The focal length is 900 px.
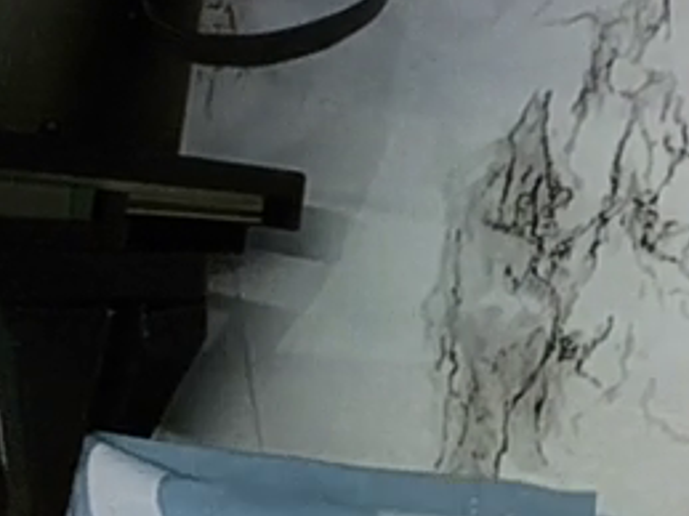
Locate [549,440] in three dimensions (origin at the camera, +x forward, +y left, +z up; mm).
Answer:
(181, -42, -38)

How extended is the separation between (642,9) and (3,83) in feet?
0.505

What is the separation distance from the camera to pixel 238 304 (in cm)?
22.2

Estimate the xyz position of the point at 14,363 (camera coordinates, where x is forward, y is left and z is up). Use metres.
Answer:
(0.163, 0.063, -0.019)

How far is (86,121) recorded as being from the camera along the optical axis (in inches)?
6.39

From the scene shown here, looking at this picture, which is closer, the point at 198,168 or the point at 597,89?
the point at 198,168

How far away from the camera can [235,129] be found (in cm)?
24.6

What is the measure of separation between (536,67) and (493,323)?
0.069 meters

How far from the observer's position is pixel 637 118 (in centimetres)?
20.4

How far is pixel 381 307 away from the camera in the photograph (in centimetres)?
20.8

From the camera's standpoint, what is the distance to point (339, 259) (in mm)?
217

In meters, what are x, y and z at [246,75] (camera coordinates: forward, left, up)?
(0.253, 0.029, 0.051)

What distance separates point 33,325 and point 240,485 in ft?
0.168

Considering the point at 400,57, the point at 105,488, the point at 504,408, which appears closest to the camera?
the point at 105,488

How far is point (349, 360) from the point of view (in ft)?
0.674

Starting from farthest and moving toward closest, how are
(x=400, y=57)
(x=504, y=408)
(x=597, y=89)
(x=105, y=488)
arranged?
(x=400, y=57) > (x=597, y=89) > (x=504, y=408) > (x=105, y=488)

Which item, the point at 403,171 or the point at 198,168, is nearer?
the point at 198,168

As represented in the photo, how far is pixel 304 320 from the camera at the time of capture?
21.4cm

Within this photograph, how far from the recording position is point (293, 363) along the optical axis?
8.28 inches

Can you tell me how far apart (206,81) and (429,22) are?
0.222 feet

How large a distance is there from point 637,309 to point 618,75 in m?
0.062
